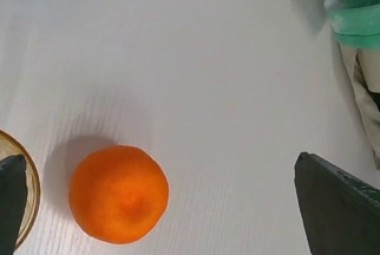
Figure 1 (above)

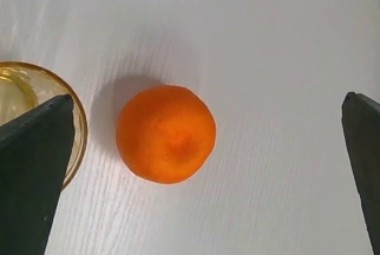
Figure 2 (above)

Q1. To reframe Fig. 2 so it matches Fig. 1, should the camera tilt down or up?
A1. Up.

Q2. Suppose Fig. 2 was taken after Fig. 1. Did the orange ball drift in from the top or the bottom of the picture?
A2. The bottom.

